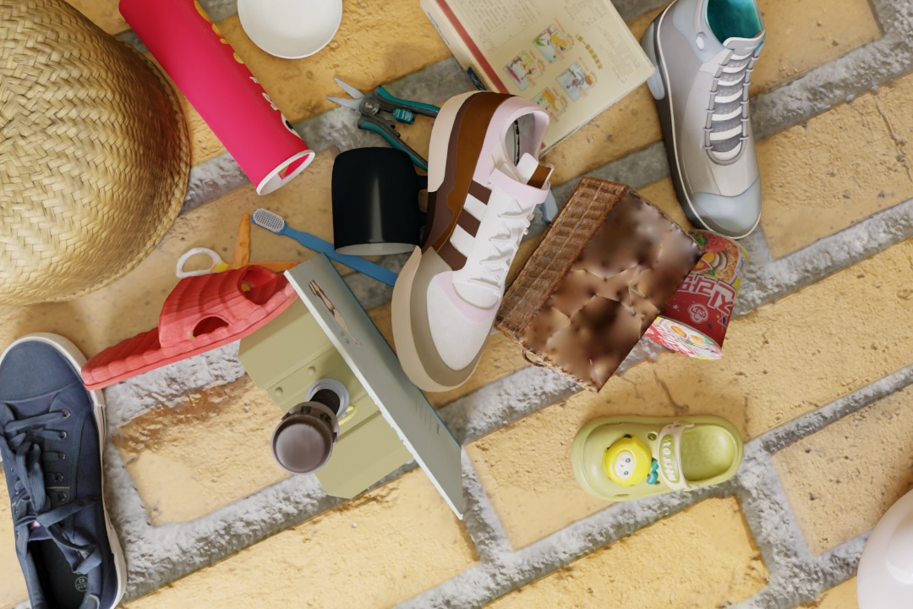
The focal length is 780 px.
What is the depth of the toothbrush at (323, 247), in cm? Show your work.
Edges: (252, 212), (395, 283)
Physical size across the view ~ 16.4 cm
Size in the image = sqrt((395 - 252)**2 + (283 - 212)**2) = 160 px
Depth = focal length * physical size / size in the image = 780 * 16.4 / 160 = 79.9 cm
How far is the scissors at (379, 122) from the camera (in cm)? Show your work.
Edges: (334, 78), (437, 114)
Physical size across the view ~ 11.2 cm
Size in the image = sqrt((437 - 334)**2 + (114 - 78)**2) = 109 px
Depth = focal length * physical size / size in the image = 780 * 11.2 / 109 = 80.1 cm
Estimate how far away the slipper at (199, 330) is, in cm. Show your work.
Edges: (81, 369), (295, 292)
Physical size across the view ~ 21.7 cm
Size in the image = sqrt((295 - 81)**2 + (369 - 292)**2) = 227 px
Depth = focal length * physical size / size in the image = 780 * 21.7 / 227 = 74.6 cm
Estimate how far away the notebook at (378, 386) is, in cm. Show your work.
Edges: (298, 265), (461, 497)
Physical size across the view ~ 26.4 cm
Size in the image = sqrt((461 - 298)**2 + (497 - 265)**2) = 284 px
Depth = focal length * physical size / size in the image = 780 * 26.4 / 284 = 72.5 cm
